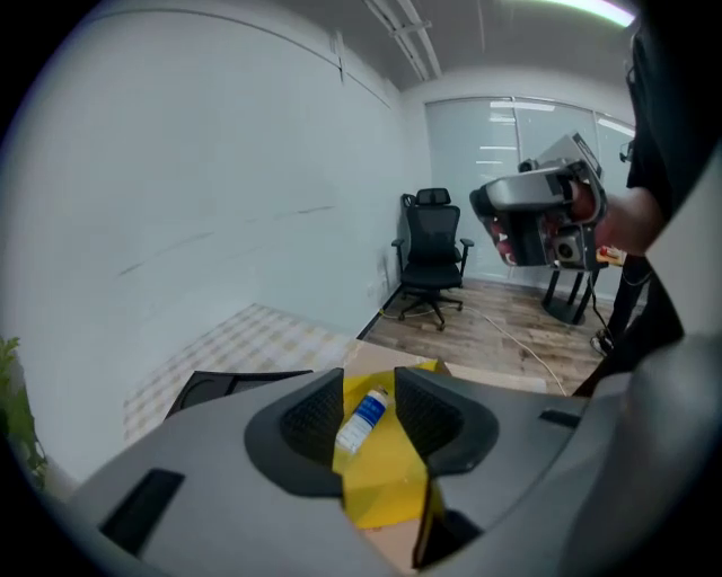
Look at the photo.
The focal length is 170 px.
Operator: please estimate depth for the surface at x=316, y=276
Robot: That's 92.1 cm.
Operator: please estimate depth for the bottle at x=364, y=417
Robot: That's 20.0 cm.
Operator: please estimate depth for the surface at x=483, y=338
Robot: That's 123.0 cm.
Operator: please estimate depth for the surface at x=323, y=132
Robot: That's 75.1 cm.
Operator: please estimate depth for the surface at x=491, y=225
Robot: That's 13.5 cm.
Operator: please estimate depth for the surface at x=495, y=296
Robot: That's 168.0 cm.
